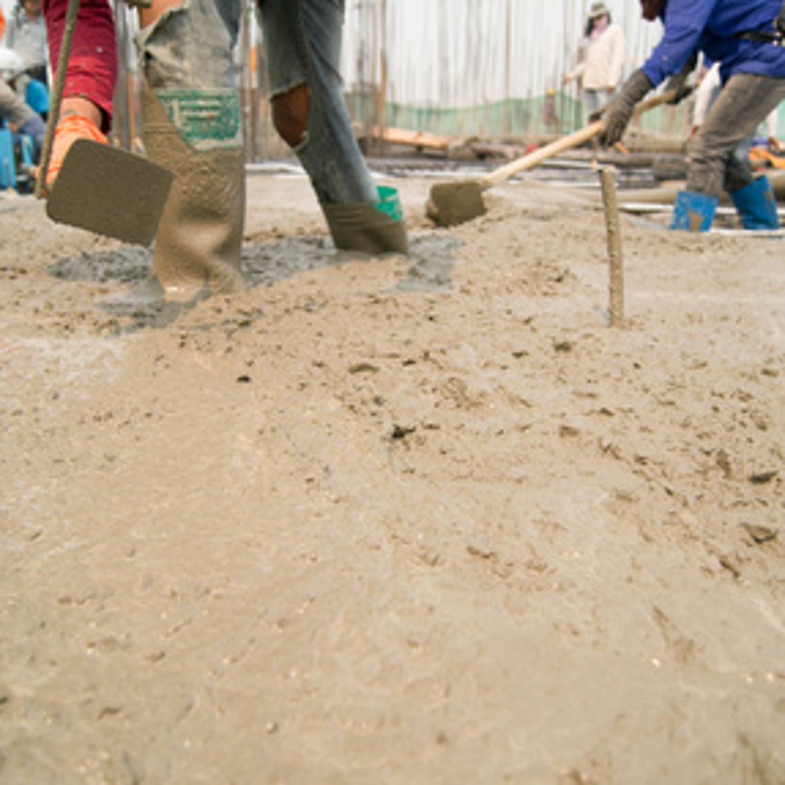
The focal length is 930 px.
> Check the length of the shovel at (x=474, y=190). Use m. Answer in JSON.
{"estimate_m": 1.21}
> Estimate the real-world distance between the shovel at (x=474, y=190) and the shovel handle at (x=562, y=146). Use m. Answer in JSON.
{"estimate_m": 0.46}
